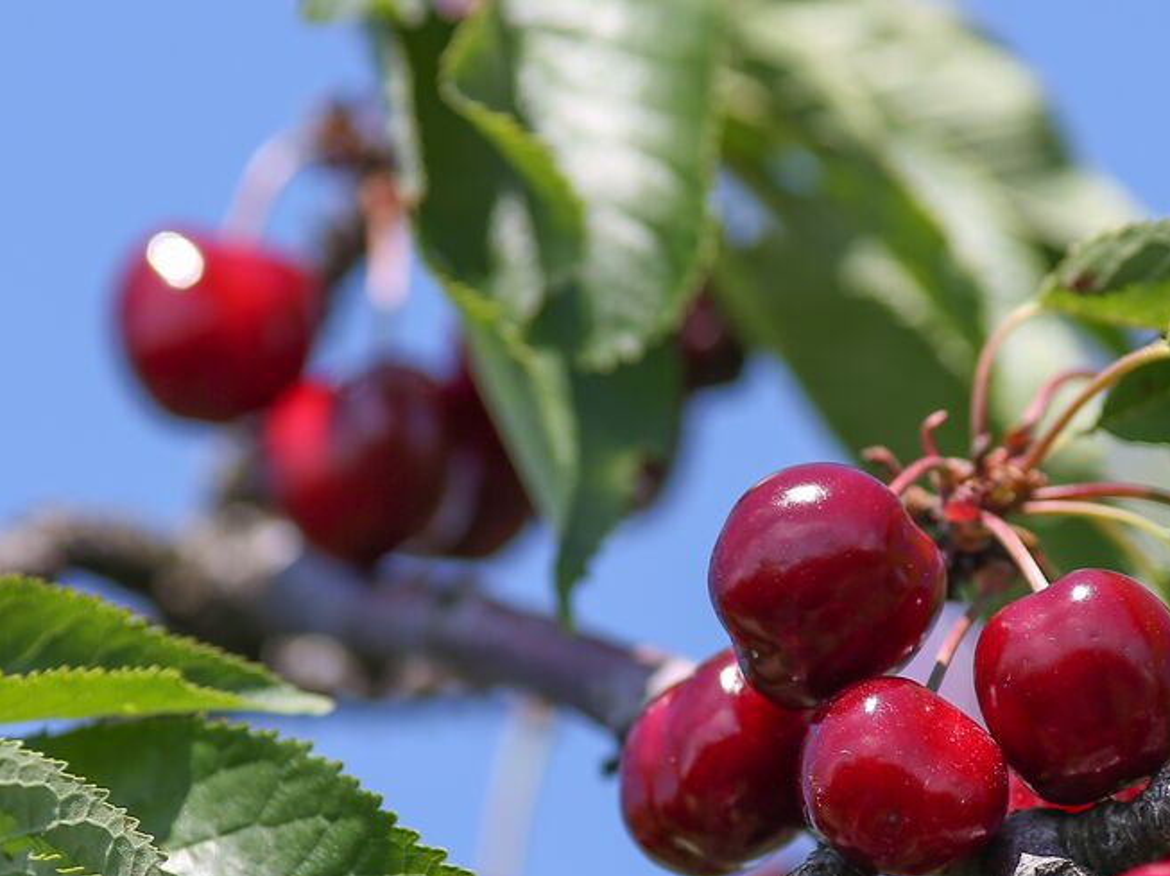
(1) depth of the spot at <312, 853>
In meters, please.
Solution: About 0.333m
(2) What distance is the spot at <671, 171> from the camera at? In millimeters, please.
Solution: About 394mm
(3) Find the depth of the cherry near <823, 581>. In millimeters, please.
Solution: About 306mm
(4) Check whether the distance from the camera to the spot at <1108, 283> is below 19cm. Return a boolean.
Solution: False
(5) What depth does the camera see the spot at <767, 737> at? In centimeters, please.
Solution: About 32.5cm
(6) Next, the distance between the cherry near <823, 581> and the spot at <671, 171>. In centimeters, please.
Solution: About 10.3cm
